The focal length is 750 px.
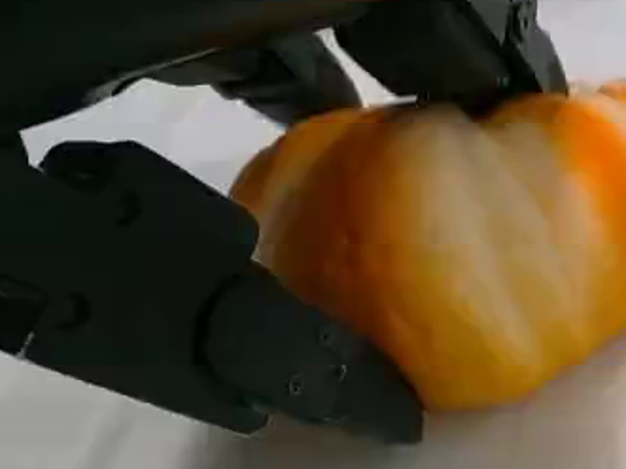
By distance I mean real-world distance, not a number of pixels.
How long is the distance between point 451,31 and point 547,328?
54 mm

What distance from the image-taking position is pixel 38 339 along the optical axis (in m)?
0.082

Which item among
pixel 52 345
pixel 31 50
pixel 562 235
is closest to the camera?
pixel 31 50

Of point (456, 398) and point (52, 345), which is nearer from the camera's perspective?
point (52, 345)

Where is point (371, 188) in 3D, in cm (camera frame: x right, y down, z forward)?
(1.0, -0.8, 13.0)

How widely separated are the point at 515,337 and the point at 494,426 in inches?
0.99

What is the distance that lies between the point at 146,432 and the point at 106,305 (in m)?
0.096

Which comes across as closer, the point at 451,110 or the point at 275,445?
the point at 451,110

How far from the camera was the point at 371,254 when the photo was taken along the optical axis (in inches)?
5.02

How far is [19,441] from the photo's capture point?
0.613 feet

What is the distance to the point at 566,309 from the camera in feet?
0.423

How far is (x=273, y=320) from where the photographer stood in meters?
0.102

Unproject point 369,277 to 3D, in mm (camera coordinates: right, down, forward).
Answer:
(10, 7, 128)

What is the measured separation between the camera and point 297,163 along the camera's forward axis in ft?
0.465

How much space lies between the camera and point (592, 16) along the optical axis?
0.791 ft

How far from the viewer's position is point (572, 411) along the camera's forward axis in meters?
0.138

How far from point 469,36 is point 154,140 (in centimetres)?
18.1

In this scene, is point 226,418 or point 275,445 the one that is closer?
point 226,418

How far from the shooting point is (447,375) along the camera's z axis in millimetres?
129

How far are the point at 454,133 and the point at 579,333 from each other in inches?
1.69

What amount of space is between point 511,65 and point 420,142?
0.87 inches

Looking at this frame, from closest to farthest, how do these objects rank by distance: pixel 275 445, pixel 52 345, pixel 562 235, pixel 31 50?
pixel 31 50 < pixel 52 345 < pixel 562 235 < pixel 275 445

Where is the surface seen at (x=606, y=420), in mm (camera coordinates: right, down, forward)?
(54, 35, 134)
